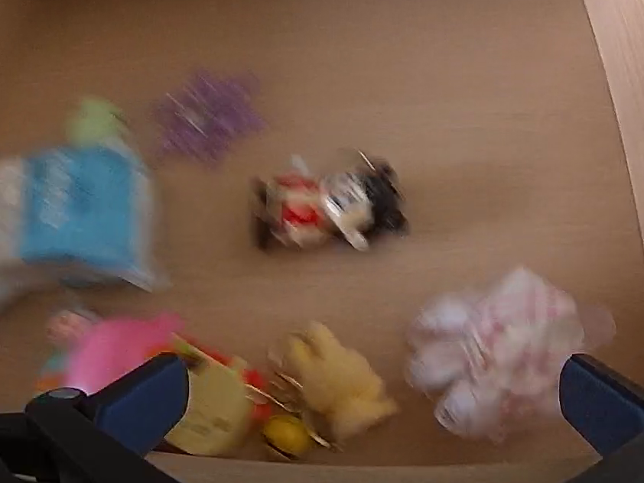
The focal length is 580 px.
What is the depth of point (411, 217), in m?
0.253
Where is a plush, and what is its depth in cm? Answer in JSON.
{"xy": [336, 380], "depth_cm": 22.3}
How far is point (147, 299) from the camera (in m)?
0.245
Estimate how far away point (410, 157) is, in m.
0.264
